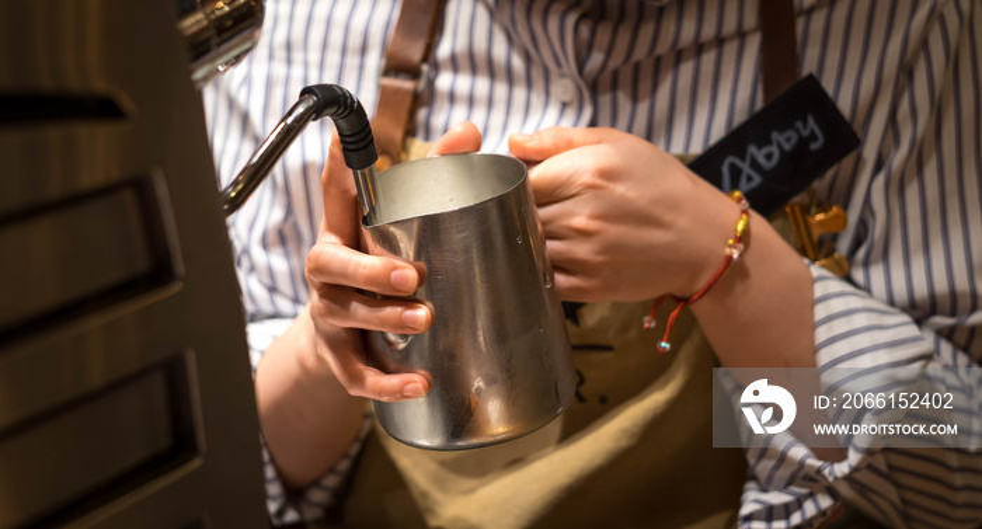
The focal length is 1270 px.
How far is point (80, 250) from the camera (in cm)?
41.3
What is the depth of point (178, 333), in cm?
43.7
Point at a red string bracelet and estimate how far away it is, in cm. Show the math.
Location: (716, 277)
Edge pixels: (658, 351), (749, 204)
Size in pixels = √((749 - 658)² + (351 - 204)²) = 173 px
Physical size ≈ 9.6 cm
Distance = focal length × physical size / size in pixels = 1270 × 9.6 / 173 = 70.5 cm
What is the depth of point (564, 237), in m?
0.669
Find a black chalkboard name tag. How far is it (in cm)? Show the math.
Location: (780, 148)
Edge pixels: (713, 184), (839, 112)
Size in pixels = √((839 - 713)² + (184 - 112)²) = 145 px
Physical size ≈ 8.9 cm
Distance = focal length × physical size / size in pixels = 1270 × 8.9 / 145 = 78.0 cm
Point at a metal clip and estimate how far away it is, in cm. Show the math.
Location: (815, 230)
Edge pixels: (800, 204), (842, 275)
Size in pixels = √((842 - 800)² + (275 - 204)²) = 82 px
Physical size ≈ 5.2 cm
Distance = focal length × physical size / size in pixels = 1270 × 5.2 / 82 = 80.5 cm
